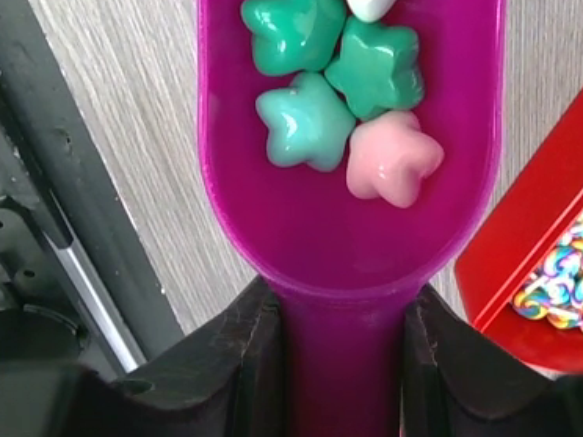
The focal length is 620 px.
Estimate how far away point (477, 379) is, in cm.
7.7
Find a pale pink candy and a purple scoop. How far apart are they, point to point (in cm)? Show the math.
Pale pink candy: pixel (392, 155), depth ≈ 12.8 cm
Purple scoop: pixel (347, 260), depth ≈ 11.8 cm
Offset in the image plane ≈ 2.3 cm
Depth offset = 12.8 - 11.8 = 1.0 cm
Distance = √(offset in the image plane² + depth offset²) = √(2.3² + 1.0²) = 2.5 cm
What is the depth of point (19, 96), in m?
0.326
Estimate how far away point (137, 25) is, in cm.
29.0
